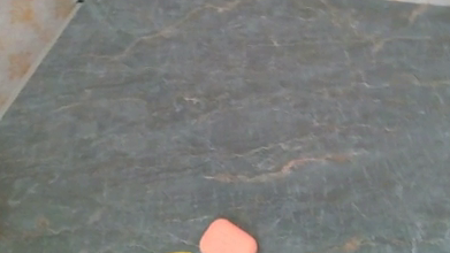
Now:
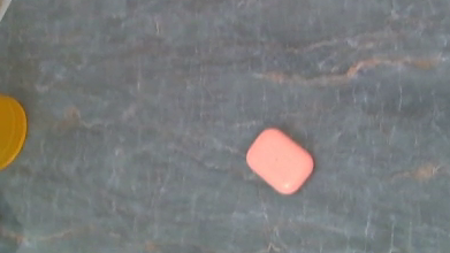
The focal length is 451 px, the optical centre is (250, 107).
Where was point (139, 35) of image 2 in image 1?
[107, 151]
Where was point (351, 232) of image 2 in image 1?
out of view
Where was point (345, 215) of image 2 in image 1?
out of view
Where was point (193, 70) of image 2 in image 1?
[154, 177]
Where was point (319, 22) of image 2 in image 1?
[257, 132]
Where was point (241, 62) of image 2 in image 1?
[194, 168]
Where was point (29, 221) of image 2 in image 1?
out of view
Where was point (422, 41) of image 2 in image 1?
[339, 141]
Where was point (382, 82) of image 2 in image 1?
[310, 175]
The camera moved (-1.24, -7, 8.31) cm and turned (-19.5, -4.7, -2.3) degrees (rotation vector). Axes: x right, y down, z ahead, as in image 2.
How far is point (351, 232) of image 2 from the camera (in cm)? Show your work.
In image 1: out of view, so can't triangulate
Depth ≈ 39.4 cm
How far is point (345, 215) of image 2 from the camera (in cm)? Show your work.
In image 1: out of view, so can't triangulate
Depth ≈ 40.0 cm
